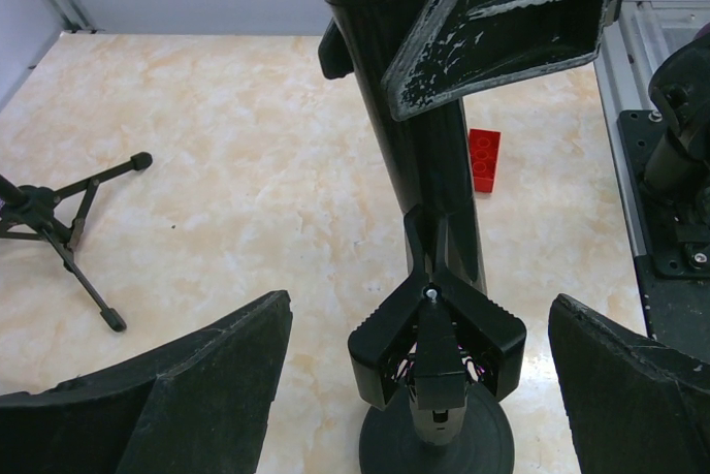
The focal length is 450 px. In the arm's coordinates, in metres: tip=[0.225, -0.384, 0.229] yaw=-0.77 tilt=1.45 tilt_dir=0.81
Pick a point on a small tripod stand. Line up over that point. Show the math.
Small tripod stand: at (29, 200)
Spot straight below the gripper: (414, 305)
Gap right in the image ≈ -0.328 m
Gap up in the image ≈ 0.163 m
Image right, in the arm's axes = (cos(yaw), sin(yaw)) = (cos(-0.77), sin(-0.77)) = (0.718, -0.696)
Image up, in the arm's axes = (-sin(yaw), cos(yaw)) = (0.696, 0.718)
Move = gap right × image right + gap up × image up = -0.328 × (0.718, -0.696) + 0.163 × (0.696, 0.718) = (-0.122, 0.345) m
Goal = tip + move = (0.225, -0.384) + (-0.122, 0.345) = (0.103, -0.039) m
Length of the move = √((-0.122)² + 0.345²) = 0.366 m
Lined up before moving (within 0.02 m)? 0.366 ≥ 0.02, so no
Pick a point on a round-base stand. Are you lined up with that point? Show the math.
Round-base stand: at (409, 467)
Spot straight below the gripper: (414, 305)
Gap right in the image ≈ -0.020 m
Gap up in the image ≈ -0.025 m
Image right, in the arm's axes = (cos(yaw), sin(yaw)) = (cos(-0.77), sin(-0.77)) = (0.718, -0.696)
Image up, in the arm's axes = (-sin(yaw), cos(yaw)) = (0.696, 0.718)
Move = gap right × image right + gap up × image up = -0.020 × (0.718, -0.696) + (-0.025) × (0.696, 0.718) = (-0.032, -0.004) m
Goal = tip + move = (0.225, -0.384) + (-0.032, -0.004) = (0.193, -0.388) m
Length of the move = √((-0.032)² + (-0.004)²) = 0.032 m
Lined up (within 0.02 m)? 0.032 ≥ 0.02, so no
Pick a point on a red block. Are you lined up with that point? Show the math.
Red block: at (482, 138)
Spot straight below the gripper: (414, 305)
Gap right in the image ≈ 0.052 m
Gap up in the image ≈ 0.268 m
Image right, in the arm's axes = (cos(yaw), sin(yaw)) = (cos(-0.77), sin(-0.77)) = (0.718, -0.696)
Image up, in the arm's axes = (-sin(yaw), cos(yaw)) = (0.696, 0.718)
Move = gap right × image right + gap up × image up = 0.052 × (0.718, -0.696) + 0.268 × (0.696, 0.718) = (0.224, 0.156) m
Goal = tip + move = (0.225, -0.384) + (0.224, 0.156) = (0.449, -0.228) m
Length of the move = √(0.224² + 0.156²) = 0.273 m
Lined up (within 0.02 m)? 0.273 ≥ 0.02, so no
